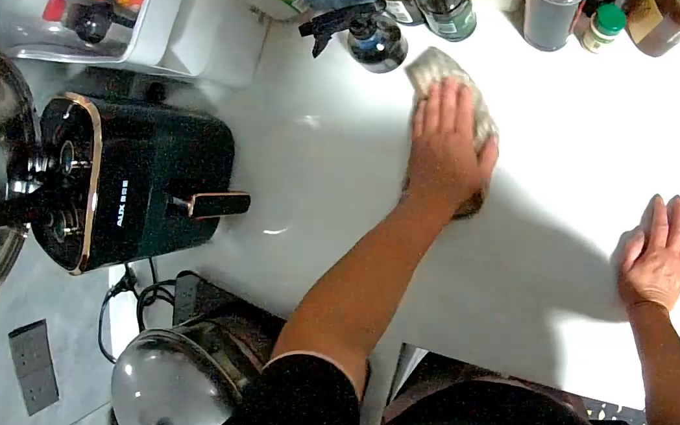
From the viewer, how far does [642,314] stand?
1.110 ft

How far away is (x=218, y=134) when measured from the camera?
1.934ft

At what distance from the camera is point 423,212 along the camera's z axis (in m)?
0.45

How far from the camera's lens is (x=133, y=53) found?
389 mm

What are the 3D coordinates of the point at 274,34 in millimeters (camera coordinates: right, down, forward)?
(-115, -275, 576)

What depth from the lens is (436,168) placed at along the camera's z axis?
46.6 cm

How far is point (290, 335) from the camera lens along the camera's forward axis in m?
0.36

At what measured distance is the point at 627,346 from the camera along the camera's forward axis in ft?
1.40

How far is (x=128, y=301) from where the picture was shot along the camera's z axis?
73.2 centimetres

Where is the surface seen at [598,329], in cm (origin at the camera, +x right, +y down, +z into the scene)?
(34.5, 15.6, 44.1)

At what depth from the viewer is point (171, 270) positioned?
68.9 cm
